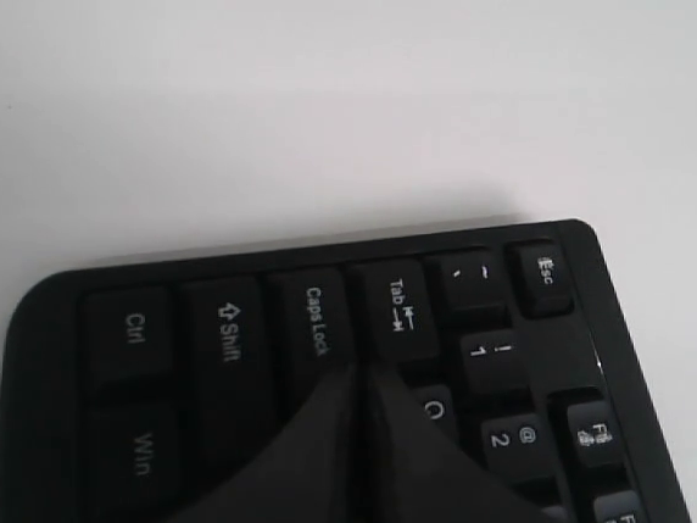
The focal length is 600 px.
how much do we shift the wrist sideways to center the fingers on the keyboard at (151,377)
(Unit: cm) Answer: left 4 centimetres
